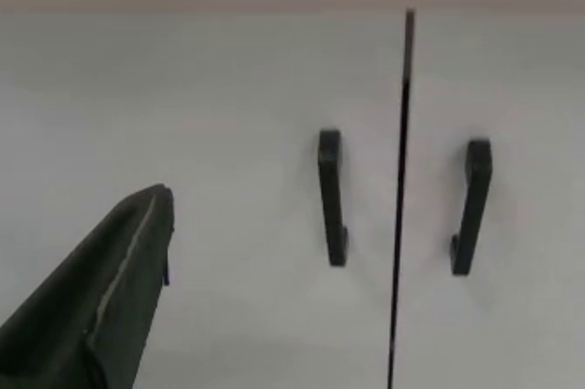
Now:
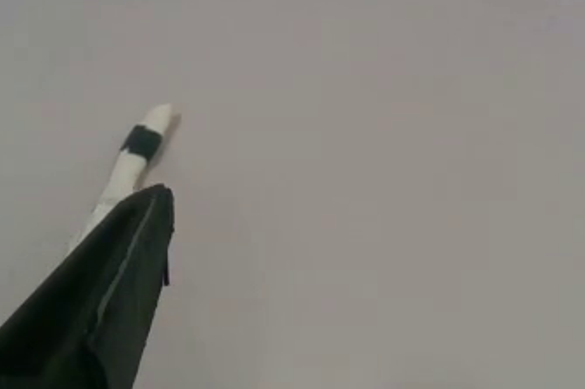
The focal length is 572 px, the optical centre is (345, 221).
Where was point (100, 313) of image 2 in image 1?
on the gripper
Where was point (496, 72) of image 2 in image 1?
out of view
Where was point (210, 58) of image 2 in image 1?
out of view
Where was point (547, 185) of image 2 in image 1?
out of view
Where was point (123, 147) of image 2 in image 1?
out of view
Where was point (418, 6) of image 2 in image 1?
out of view
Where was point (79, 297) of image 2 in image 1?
on the gripper
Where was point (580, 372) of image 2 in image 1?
out of view
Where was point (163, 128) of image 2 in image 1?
out of view
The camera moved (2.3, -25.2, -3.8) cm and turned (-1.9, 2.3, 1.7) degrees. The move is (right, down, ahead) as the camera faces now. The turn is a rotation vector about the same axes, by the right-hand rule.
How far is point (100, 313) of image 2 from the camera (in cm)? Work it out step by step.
In image 1: it moves with the camera, so can't triangulate
Depth ~ 8.7 cm
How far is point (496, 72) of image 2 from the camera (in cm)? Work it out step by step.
In image 1: out of view, so can't triangulate
Depth ~ 47.5 cm
